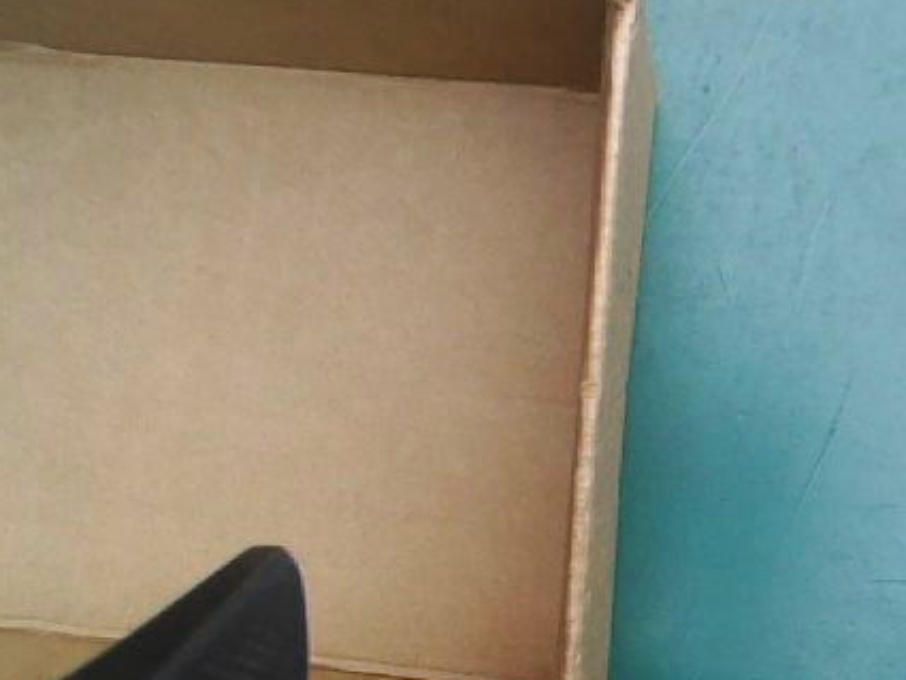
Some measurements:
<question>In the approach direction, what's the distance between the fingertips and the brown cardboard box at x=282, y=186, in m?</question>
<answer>about 0.210 metres</answer>
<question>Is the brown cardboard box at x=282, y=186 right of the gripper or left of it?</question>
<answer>left</answer>
